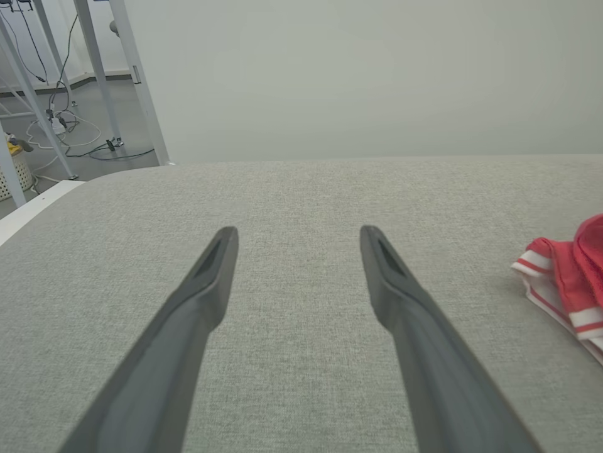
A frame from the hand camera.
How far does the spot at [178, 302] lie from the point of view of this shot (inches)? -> approximately 2.9in
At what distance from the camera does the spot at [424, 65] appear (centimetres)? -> approximately 56.0cm
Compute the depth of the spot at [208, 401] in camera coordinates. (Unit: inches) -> approximately 7.0in
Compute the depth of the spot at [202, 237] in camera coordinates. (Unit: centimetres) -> approximately 28.8cm
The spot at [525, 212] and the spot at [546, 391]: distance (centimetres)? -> approximately 18.4cm
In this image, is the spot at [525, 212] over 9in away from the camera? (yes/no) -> yes
